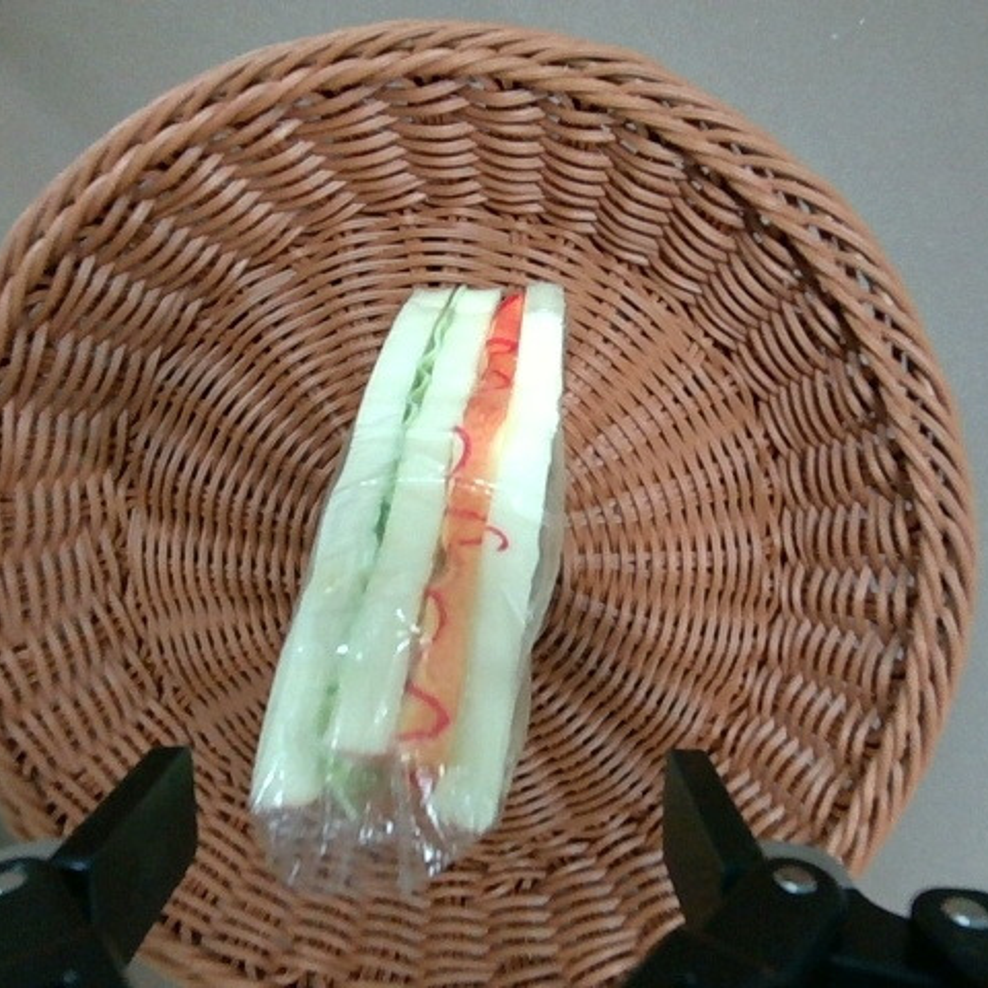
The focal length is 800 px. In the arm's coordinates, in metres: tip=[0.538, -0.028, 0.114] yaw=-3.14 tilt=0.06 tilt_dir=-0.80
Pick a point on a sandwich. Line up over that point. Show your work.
Sandwich: at (431, 597)
Spot straight below the gripper: (436, 760)
Error right in the picture ≈ -0.001 m
Error up in the picture ≈ 0.033 m
Picture right, in the arm's axes = (cos(yaw), sin(yaw)) = (cos(-3.14), sin(-3.14)) = (-1.000, -0.002)
Picture up, in the arm's axes = (-sin(yaw), cos(yaw)) = (0.002, -1.000)
Move = error right × picture right + error up × picture up = -0.001 × (-1.000, -0.002) + 0.033 × (0.002, -1.000) = (0.001, -0.033) m
Goal = tip + move = (0.538, -0.028) + (0.001, -0.033) = (0.539, -0.061) m
Distance to move = √(0.001² + (-0.033)²) = 0.033 m
Lined up before moving (within 0.02 m)? 0.033 ≥ 0.02, so no
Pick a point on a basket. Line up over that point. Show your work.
Basket: at (81, 412)
Spot straight below the gripper: (436, 760)
Error right in the picture ≈ -0.119 m
Error up in the picture ≈ 0.071 m
Picture right, in the arm's axes = (cos(yaw), sin(yaw)) = (cos(-3.14), sin(-3.14)) = (-1.000, -0.002)
Picture up, in the arm's axes = (-sin(yaw), cos(yaw)) = (0.002, -1.000)
Move = error right × picture right + error up × picture up = -0.119 × (-1.000, -0.002) + 0.071 × (0.002, -1.000) = (0.119, -0.071) m
Goal = tip + move = (0.538, -0.028) + (0.119, -0.071) = (0.657, -0.099) m
Distance to move = √(0.119² + (-0.071)²) = 0.139 m
Lined up before moving (within 0.02 m)? 0.139 ≥ 0.02, so no
